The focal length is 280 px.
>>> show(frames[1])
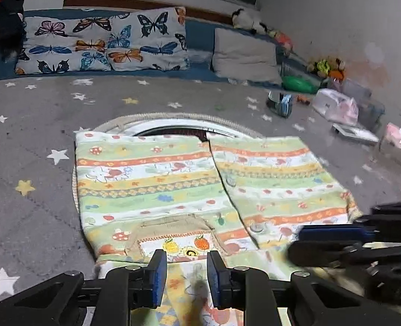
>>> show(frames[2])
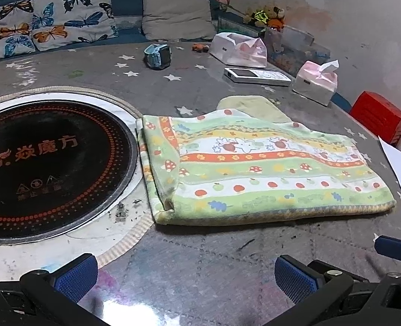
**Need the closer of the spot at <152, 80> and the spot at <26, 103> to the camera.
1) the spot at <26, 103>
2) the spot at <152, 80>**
1

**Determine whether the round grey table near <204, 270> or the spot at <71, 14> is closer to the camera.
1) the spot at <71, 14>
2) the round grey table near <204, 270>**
2

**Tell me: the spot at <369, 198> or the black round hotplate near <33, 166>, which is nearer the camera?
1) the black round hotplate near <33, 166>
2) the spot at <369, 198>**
1

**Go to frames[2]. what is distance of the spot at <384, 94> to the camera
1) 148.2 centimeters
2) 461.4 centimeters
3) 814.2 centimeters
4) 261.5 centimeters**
1

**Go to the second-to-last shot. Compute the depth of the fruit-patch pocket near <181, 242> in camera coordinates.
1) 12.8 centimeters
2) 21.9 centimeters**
2

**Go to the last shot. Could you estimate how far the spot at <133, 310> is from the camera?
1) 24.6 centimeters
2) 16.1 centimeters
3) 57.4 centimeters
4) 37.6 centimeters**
2

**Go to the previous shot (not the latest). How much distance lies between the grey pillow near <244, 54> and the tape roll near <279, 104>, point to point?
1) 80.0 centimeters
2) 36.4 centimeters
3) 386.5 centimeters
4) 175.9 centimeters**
4

